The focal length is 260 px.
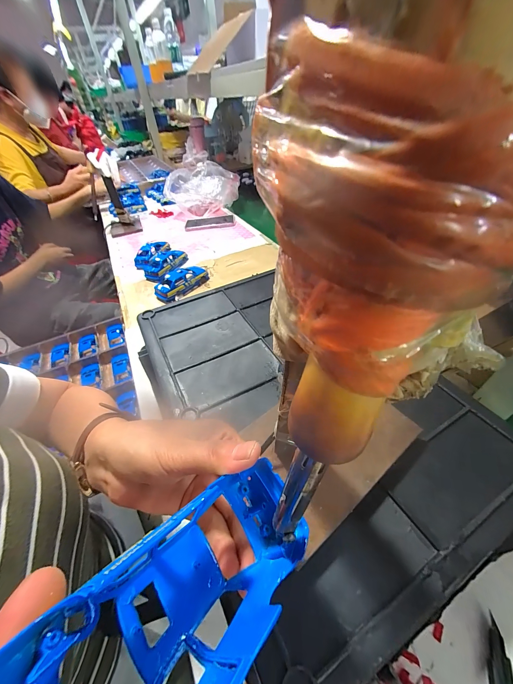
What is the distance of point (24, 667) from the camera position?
0.072 m

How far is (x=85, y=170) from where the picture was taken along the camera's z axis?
105.4cm

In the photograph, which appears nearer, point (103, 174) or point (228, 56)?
point (103, 174)

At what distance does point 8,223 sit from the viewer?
84.1 cm

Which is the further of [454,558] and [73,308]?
[73,308]

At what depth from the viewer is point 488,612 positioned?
21.1 centimetres

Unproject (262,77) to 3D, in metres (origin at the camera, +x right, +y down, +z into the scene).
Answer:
(0.013, -0.580, 0.561)

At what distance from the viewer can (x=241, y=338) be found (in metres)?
0.343

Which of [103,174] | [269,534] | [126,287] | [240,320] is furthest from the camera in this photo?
[103,174]

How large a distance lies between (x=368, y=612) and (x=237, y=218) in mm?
971

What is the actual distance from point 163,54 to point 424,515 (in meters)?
2.023

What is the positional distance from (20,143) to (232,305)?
5.074 ft

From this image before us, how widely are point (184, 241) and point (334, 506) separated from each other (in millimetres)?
811

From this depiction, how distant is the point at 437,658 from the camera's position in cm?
20.0

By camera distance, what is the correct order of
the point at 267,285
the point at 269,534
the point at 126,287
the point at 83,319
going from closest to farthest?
the point at 269,534 < the point at 267,285 < the point at 126,287 < the point at 83,319

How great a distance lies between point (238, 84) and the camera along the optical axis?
0.655m

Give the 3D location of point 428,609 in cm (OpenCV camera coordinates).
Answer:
(10.9, 17.0, 16.3)

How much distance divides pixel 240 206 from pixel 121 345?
0.789 metres

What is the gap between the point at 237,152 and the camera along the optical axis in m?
1.306

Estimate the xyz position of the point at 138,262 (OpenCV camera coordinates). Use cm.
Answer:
(-31.4, -21.3, 68.4)

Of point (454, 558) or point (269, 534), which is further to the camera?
point (454, 558)

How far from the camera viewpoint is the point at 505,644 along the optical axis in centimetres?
19.9

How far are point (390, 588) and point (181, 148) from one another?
1.998 metres
